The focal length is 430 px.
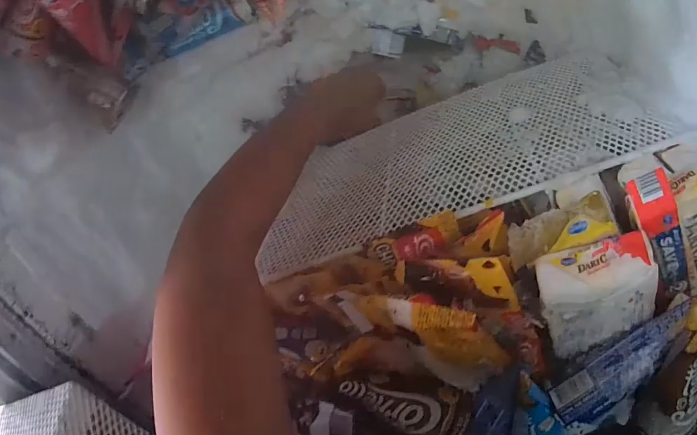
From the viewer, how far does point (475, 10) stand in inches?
19.15

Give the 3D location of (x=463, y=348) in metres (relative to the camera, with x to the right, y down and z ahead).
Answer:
(0.067, 0.078, 0.240)

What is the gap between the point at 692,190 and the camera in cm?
18.9

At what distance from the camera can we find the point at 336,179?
43.2cm

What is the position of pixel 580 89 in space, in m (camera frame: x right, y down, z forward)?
(0.201, -0.115, 0.330)

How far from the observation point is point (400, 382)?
0.326m

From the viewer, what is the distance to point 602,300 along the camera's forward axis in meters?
0.212

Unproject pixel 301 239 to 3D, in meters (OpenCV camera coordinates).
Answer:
(-0.042, 0.020, 0.381)

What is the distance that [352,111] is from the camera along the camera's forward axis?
49.1 cm

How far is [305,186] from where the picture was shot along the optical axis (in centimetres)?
45.3

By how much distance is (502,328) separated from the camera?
266mm

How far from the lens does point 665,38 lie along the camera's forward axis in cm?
23.2
